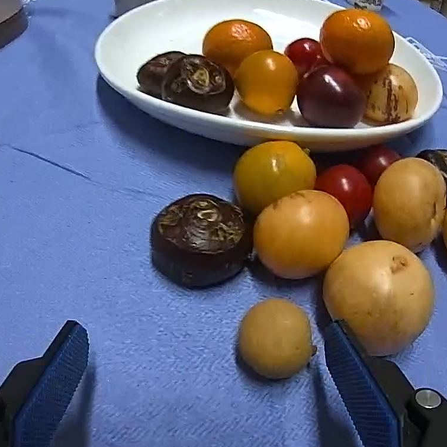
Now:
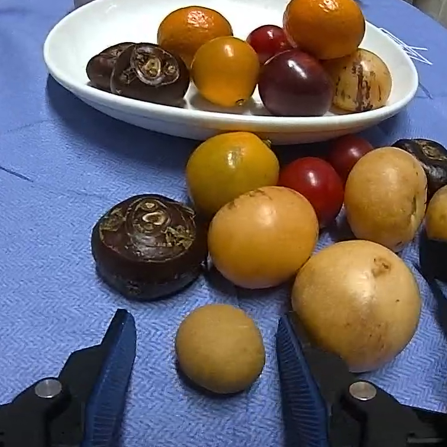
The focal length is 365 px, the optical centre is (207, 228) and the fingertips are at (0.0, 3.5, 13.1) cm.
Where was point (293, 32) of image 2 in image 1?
[329, 47]
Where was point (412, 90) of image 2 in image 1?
[437, 102]
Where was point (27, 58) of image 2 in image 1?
[72, 60]
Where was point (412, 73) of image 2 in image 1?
[437, 85]
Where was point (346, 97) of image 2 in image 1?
[376, 109]
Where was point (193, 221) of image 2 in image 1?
[241, 219]
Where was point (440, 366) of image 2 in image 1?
out of view
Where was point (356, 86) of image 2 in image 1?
[385, 98]
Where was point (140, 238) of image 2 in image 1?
[196, 232]
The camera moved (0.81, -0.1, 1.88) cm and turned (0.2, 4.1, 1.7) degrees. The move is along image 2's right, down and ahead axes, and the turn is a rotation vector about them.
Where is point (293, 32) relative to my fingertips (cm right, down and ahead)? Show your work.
Same point in image 1: (329, 47)
Lens distortion: large, but it mostly cancels out here
Without the rotation = (329, 47) rotated by (-0.2, -4.1, -1.7) degrees = (295, 49)
Shift in y = 49 − 32 = 17 px
Pixels from centre = 49 − 228 = -179 px
Depth = (focal length × move down − pixels from centre × move ahead) ÷ shift = (365 × (-0.1) − (-179) × 1.88) ÷ 17 = (-36.5 − (-336.52)) ÷ 17 = 300.02 ÷ 17 = 17.6 cm
Right of the camera ≈ 4.7 cm
Down from the camera ≈ -10.8 cm
From the fingertips = (right, down, depth) − fingertips = (4.7, -10.8, 17.6) − (0.0, 3.5, 13.1) = (4.7, -14.3, 4.5) cm
Would the fingertips close on that exact spot? no
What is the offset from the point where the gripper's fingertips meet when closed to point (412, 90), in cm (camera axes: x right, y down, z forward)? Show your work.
Same point in image 1: (437, 102)
Lens distortion: too large to triangulate
Depth ≈ 17.6 cm
Right of the camera ≈ 11.9 cm
Down from the camera ≈ -8.0 cm
From the fingertips = (right, down, depth) − fingertips = (11.9, -8.0, 17.6) − (0.0, 3.5, 13.1) = (11.9, -11.5, 4.5) cm
Would the fingertips close on that exact spot? no
